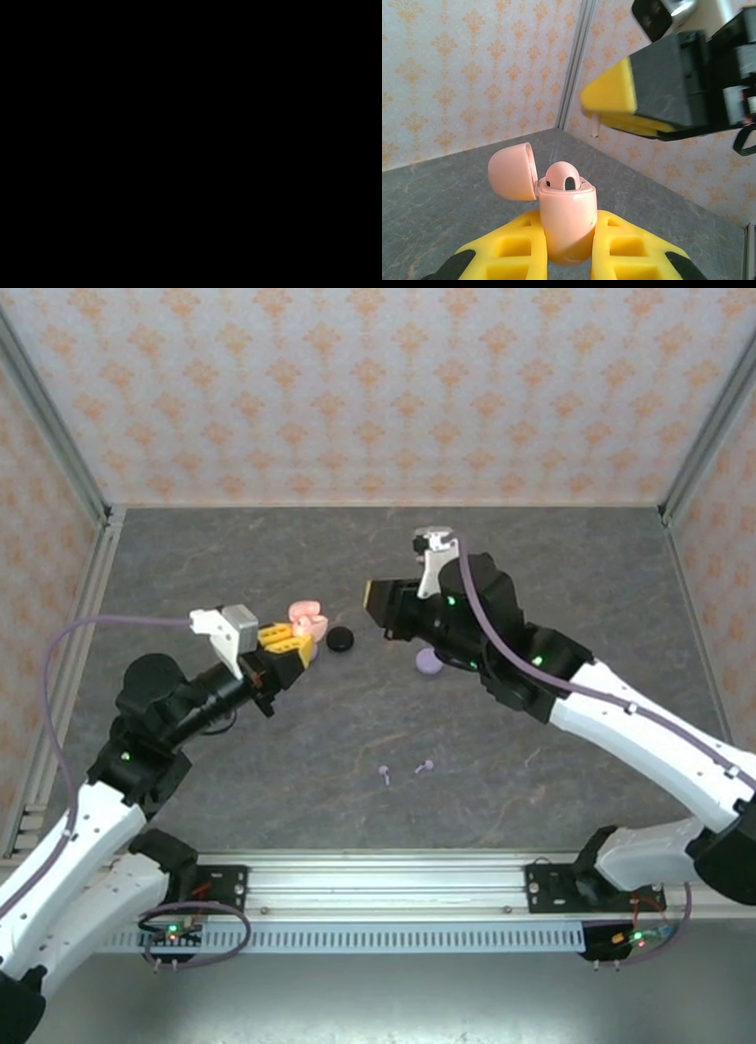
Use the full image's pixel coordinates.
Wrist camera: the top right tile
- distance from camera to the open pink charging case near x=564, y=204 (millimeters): 71
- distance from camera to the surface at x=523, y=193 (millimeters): 74
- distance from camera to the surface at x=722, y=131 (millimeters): 138
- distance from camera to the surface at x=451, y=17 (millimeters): 520
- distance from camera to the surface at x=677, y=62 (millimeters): 139
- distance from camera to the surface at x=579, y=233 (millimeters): 71
